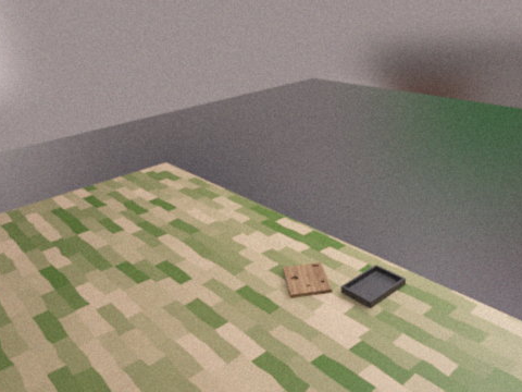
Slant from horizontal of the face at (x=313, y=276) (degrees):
0
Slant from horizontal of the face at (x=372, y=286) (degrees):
0
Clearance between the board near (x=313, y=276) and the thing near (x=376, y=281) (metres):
0.017
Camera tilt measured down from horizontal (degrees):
24
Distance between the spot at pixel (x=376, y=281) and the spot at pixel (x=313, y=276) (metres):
0.127
